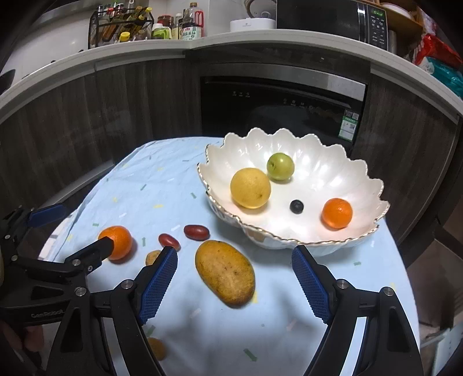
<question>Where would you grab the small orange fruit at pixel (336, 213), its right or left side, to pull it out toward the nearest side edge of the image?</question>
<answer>right</answer>
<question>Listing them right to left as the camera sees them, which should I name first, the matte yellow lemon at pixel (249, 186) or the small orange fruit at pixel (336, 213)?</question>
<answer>the small orange fruit</answer>
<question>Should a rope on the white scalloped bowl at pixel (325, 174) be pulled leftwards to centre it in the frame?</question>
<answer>yes</answer>
